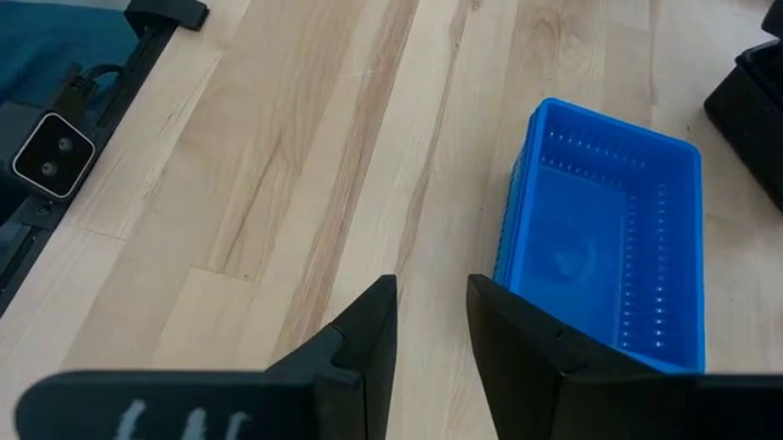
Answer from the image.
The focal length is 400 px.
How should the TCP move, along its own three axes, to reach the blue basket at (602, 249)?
right by 0.147 metres, down by 0.069 metres, forward by 0.176 metres
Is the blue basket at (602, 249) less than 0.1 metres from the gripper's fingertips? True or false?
false
